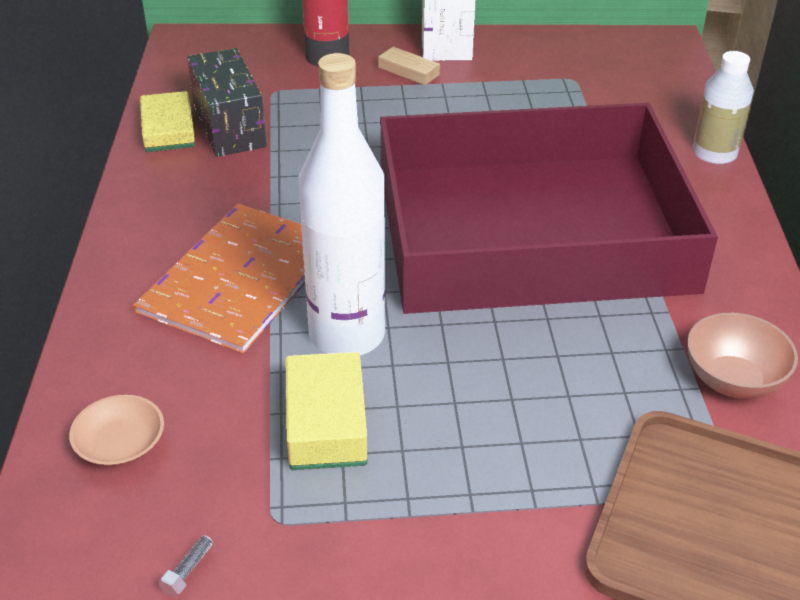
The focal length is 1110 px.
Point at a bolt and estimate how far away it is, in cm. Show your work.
Pixel: (185, 567)
Opposite edges: (164, 592), (212, 541)
Size in pixels = sqrt((212 - 164)^2 + (592 - 541)^2) = 70 px
Real size ≈ 5.6 cm
Depth = focal length * real size / size in pixels = 1110 * 5.6 / 70 = 88.8 cm
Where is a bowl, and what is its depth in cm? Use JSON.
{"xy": [741, 355], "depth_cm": 107.6}
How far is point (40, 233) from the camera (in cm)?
231.3
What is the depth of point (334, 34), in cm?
146.8
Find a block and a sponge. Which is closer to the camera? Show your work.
Block: pixel (409, 65), depth ≈ 146.4 cm
Sponge: pixel (325, 411), depth ≈ 97.2 cm
Compare the depths: 97.2 < 146.4
Closer to the camera: sponge
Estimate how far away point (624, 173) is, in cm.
130.8
